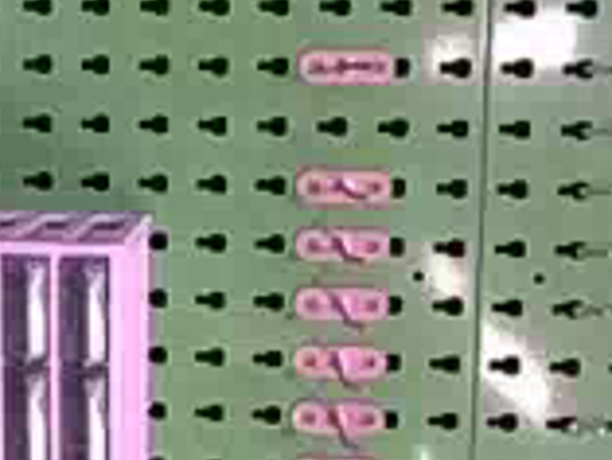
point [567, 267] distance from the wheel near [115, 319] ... Not in view
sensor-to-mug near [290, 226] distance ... Not in view
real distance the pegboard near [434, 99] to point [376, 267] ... 14.7 cm
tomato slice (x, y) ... No tomato slice in view
